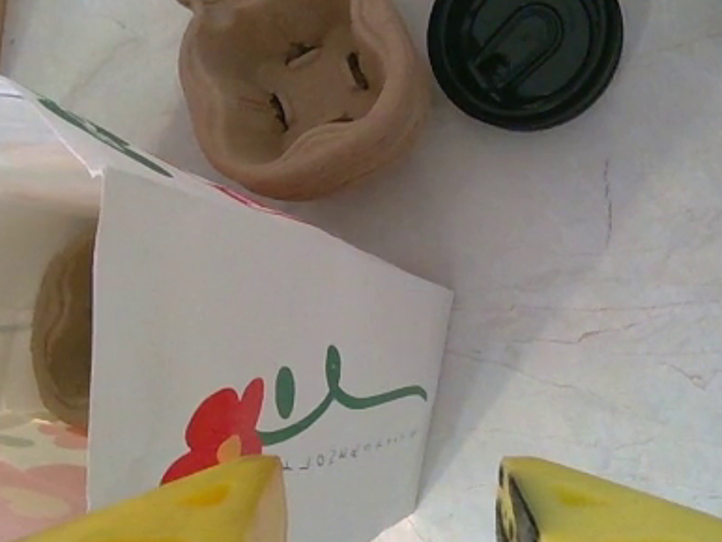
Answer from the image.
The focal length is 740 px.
Q: Check whether the distance from the camera to pixel x=290, y=156 exceeds 24cm.
A: yes
Q: How far away from the viewer does the takeout coffee at x=524, y=28 sit, in centimeters?
A: 35.0
Q: Which is further off, pixel x=180, y=524 or pixel x=625, y=449?
A: pixel x=625, y=449
Q: Along the viewing direction, how far away is pixel x=49, y=34, in centimeters?
A: 49.1
Q: Pixel x=279, y=165 is how far from the camera, in centimeters?
A: 32.4
Q: Could you estimate how far pixel x=270, y=247 is from the camera, in centimeters?
A: 18.6
Q: Guess how far pixel x=154, y=126 is from the lens. Report lengths in centimeters.
A: 45.0
